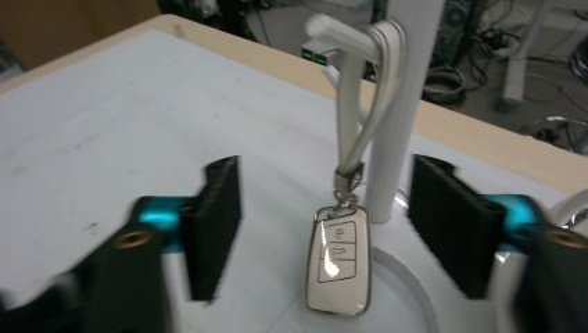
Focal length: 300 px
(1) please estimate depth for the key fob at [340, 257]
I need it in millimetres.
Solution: Maybe 189 millimetres.
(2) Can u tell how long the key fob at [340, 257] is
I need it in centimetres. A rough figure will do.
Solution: 6 centimetres end to end.
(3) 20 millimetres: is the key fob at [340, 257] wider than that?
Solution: Yes.
